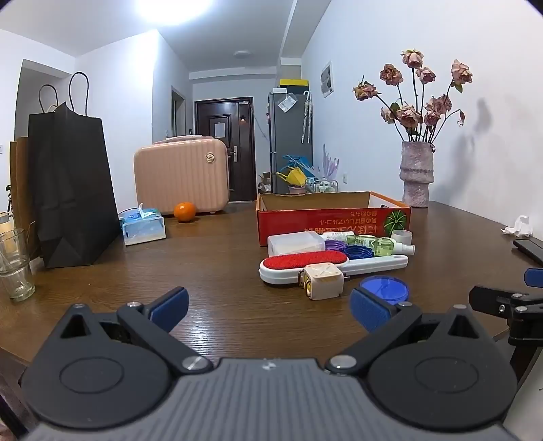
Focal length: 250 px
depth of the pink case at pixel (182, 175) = 730 millimetres
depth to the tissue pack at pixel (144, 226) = 522 millimetres
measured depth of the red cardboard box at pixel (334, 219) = 483 millimetres
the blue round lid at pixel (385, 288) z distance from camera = 284 millimetres
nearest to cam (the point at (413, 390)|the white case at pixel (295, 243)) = The point at (413, 390)
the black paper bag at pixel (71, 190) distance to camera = 366 millimetres
